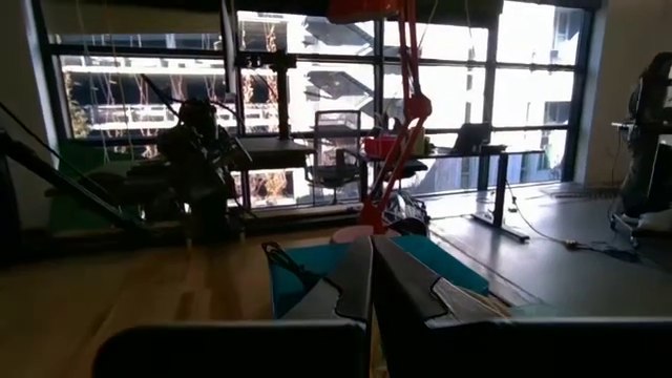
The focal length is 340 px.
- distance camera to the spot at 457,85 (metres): 3.986
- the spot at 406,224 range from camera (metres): 0.738
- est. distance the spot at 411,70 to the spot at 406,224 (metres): 0.315
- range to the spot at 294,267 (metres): 0.486
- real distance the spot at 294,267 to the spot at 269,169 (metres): 0.705
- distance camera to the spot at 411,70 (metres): 0.627
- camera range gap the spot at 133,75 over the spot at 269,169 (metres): 1.947
